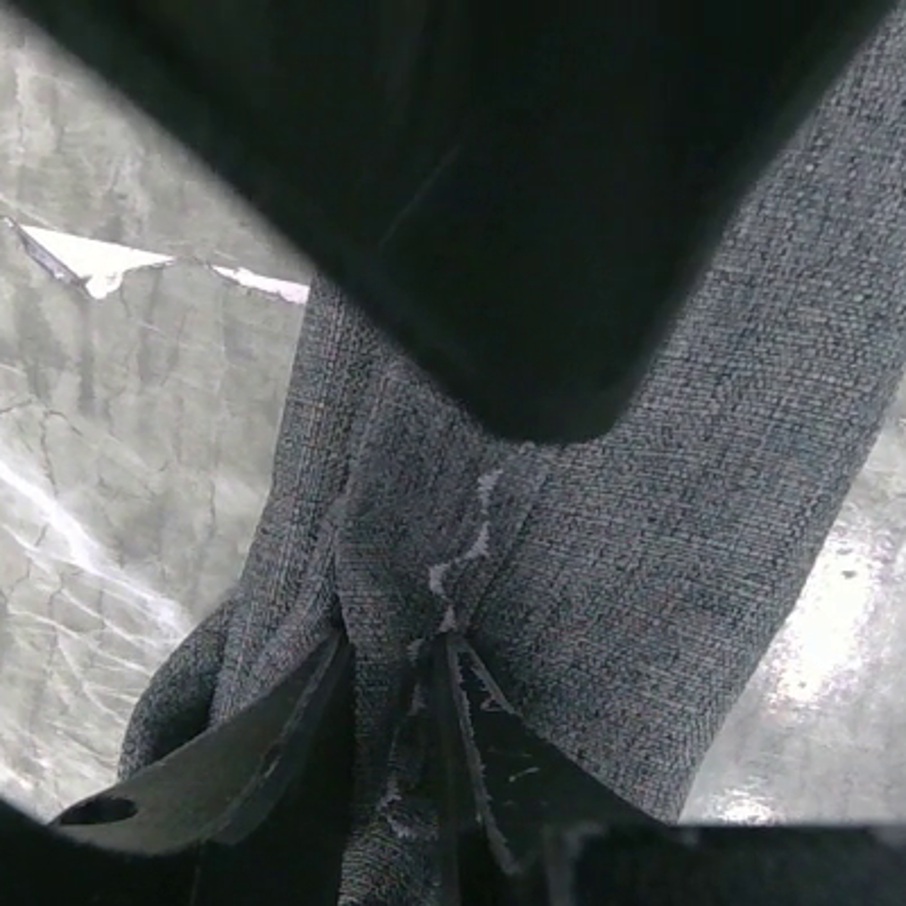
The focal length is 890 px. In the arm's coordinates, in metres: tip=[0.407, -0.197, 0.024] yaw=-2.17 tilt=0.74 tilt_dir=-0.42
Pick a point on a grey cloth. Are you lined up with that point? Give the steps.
Grey cloth: at (621, 571)
Going straight down, the gripper lands at: (394, 654)
Offset right in the picture ≈ 0.036 m
Offset up in the picture ≈ 0.018 m
Picture right, in the arm's axes = (cos(yaw), sin(yaw)) = (cos(-2.17), sin(-2.17)) = (-0.564, -0.826)
Picture up, in the arm's axes = (-sin(yaw), cos(yaw)) = (0.826, -0.564)
Move = offset right × picture right + offset up × picture up = 0.036 × (-0.564, -0.826) + 0.018 × (0.826, -0.564) = (-0.005, -0.040) m
Goal = tip + move = (0.407, -0.197) + (-0.005, -0.040) = (0.402, -0.237) m
Distance to move = √((-0.005)² + (-0.040)²) = 0.040 m
Lined up (within 0.02 m)? 0.040 ≥ 0.02, so no
